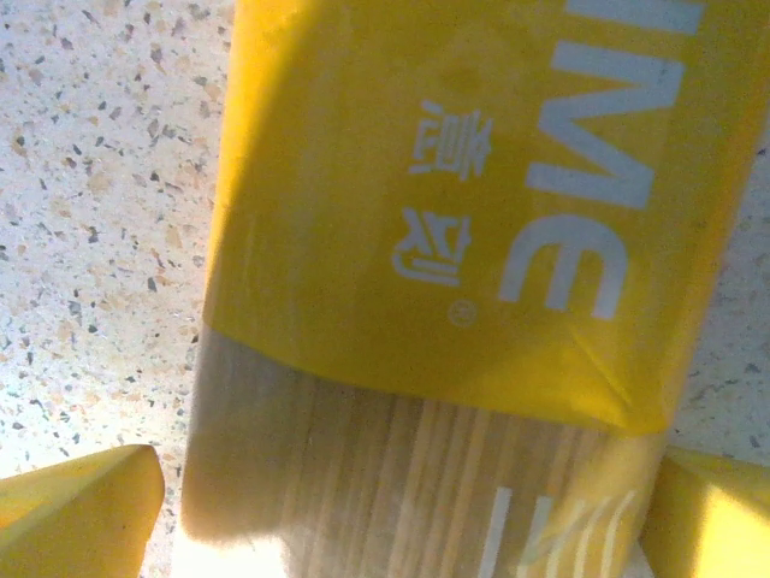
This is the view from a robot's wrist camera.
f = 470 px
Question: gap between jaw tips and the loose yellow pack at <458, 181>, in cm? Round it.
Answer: 6

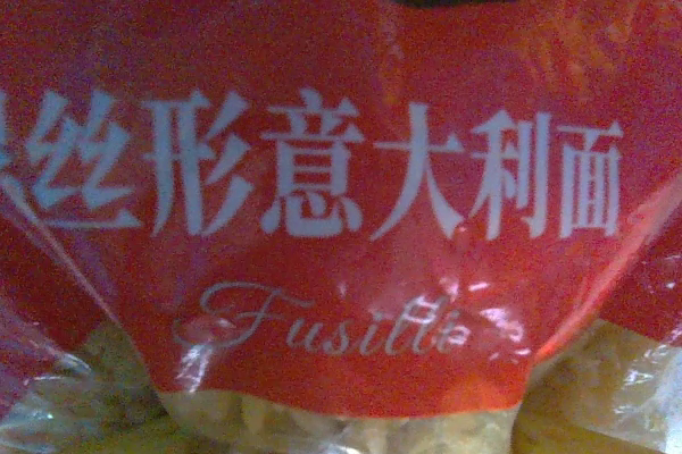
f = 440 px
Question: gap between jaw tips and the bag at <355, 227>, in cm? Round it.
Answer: 6

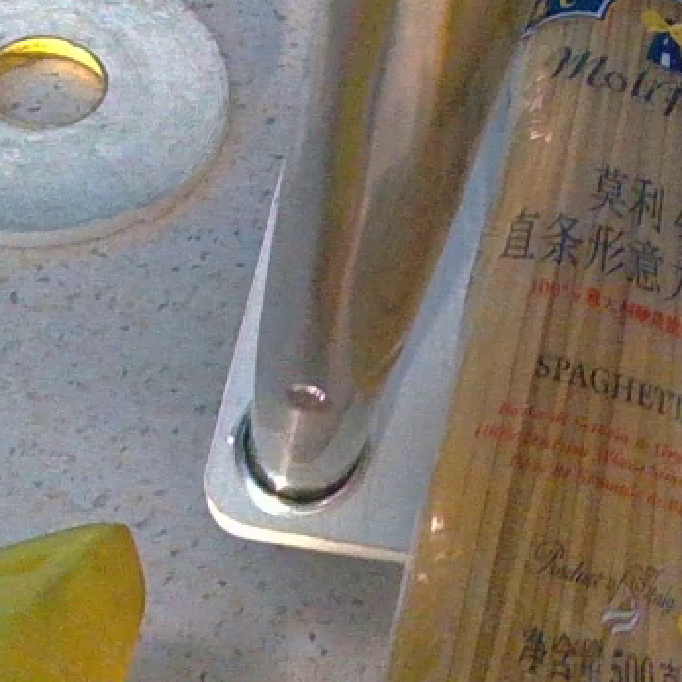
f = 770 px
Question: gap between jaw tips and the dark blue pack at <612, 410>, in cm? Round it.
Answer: 8

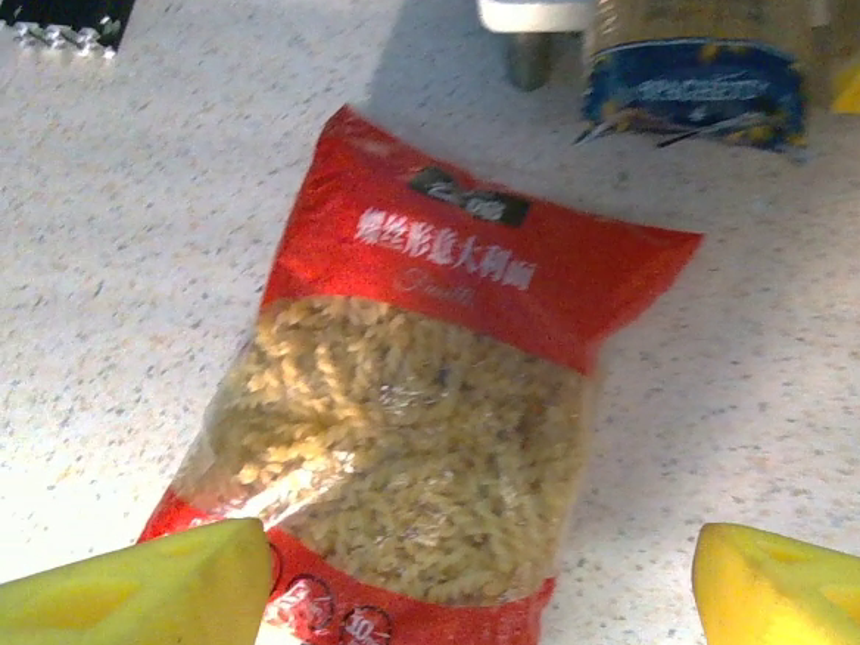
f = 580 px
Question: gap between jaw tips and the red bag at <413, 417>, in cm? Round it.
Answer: 13

